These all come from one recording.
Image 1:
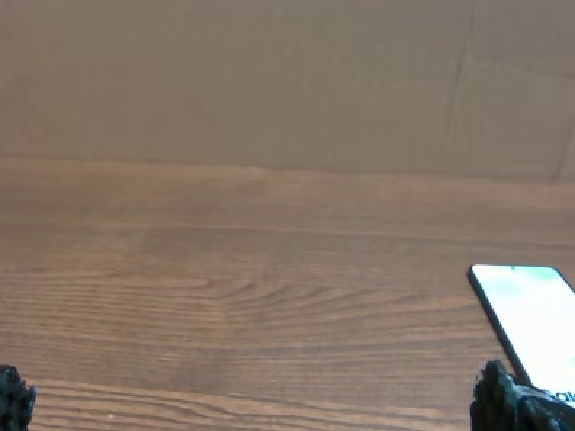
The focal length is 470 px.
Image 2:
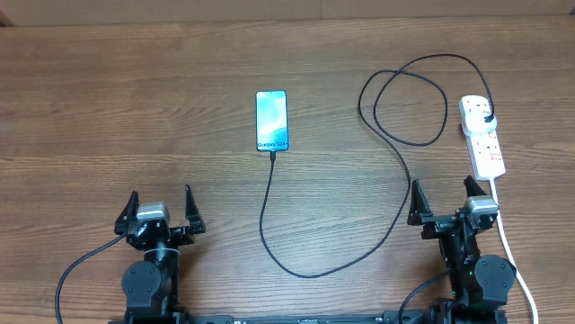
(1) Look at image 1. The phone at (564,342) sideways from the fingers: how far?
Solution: 0.219 metres right
